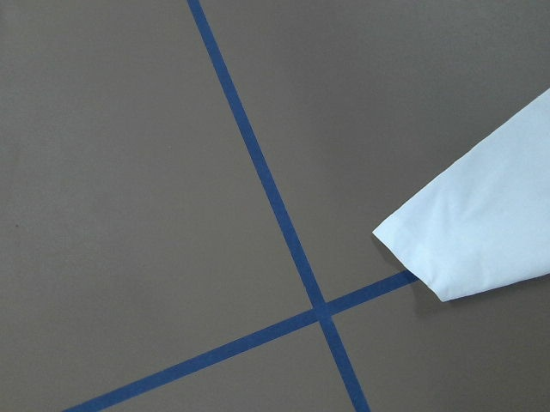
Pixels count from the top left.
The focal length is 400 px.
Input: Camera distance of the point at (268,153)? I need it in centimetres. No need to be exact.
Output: Estimated at 32 cm.
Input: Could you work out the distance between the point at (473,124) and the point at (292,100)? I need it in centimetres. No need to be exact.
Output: That's roughly 14 cm.
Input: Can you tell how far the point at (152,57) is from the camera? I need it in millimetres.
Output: Its depth is about 348 mm.
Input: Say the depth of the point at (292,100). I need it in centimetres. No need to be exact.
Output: Roughly 33 cm from the viewpoint.
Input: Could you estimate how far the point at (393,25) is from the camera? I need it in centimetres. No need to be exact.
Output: I'd say 33 cm.
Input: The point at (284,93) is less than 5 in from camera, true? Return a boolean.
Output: False
